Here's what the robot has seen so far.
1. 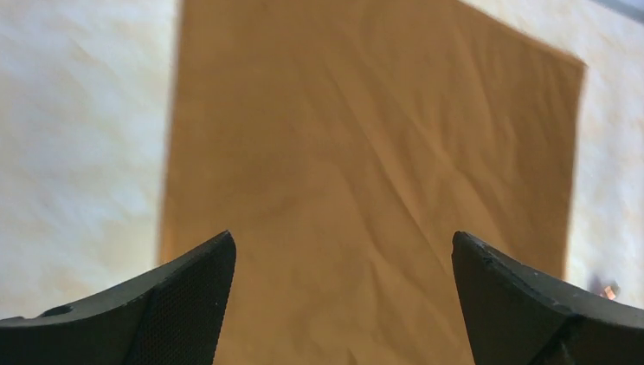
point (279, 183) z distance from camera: 28.3 centimeters
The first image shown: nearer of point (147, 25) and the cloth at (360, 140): point (147, 25)
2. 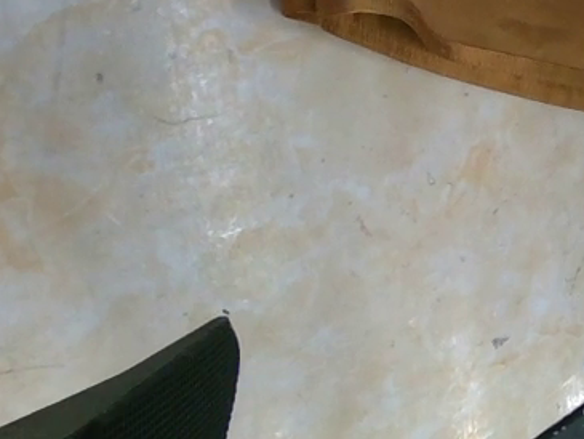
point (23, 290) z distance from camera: 22.5 centimeters
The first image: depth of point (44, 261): 21.7 centimeters
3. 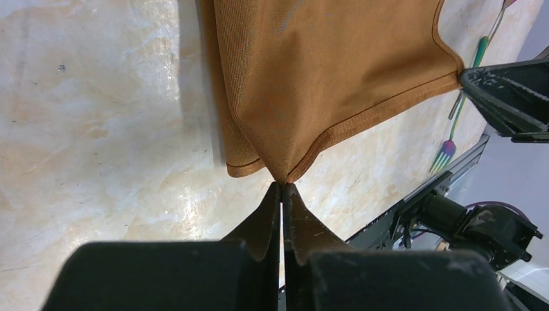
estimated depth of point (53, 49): 10.8 centimeters
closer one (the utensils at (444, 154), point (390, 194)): point (390, 194)
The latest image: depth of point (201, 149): 16.9 centimeters
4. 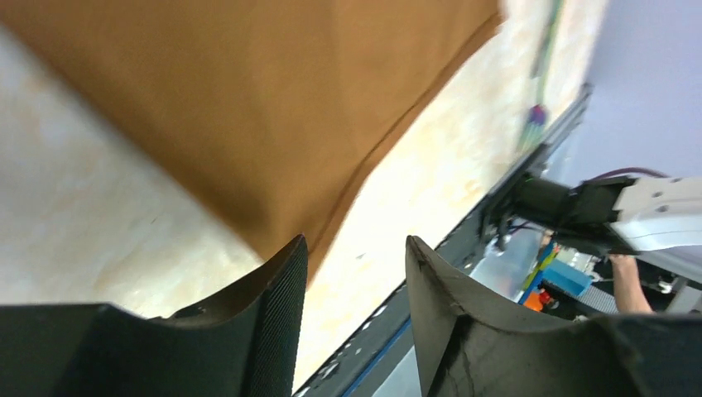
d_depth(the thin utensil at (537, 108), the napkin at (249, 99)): 28.3 centimeters
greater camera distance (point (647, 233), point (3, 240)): point (647, 233)
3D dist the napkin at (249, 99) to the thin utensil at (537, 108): 39.0 centimeters
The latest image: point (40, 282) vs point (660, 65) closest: point (40, 282)
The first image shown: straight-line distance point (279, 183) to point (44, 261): 14.8 centimeters
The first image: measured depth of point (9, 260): 21.1 centimeters
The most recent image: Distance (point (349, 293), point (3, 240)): 20.2 centimeters
